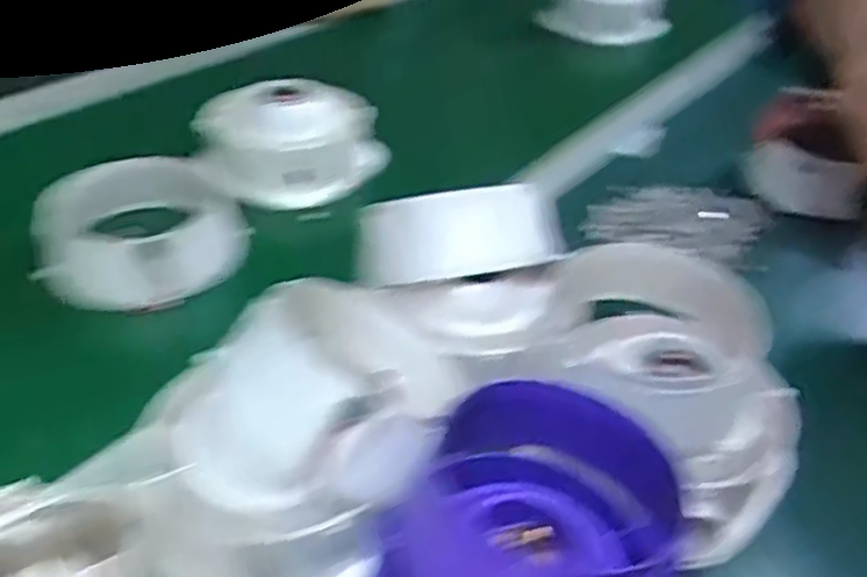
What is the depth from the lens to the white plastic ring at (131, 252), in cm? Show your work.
Edge pixels: (31, 233), (249, 233)
Real span across the view ≈ 16.1 cm
Span in pixels = 249 - 31 = 218 px
Focal length ≈ 780 px
Depth = focal length × real span / span in pixels = 780 × 16.1 / 218 = 57.6 cm
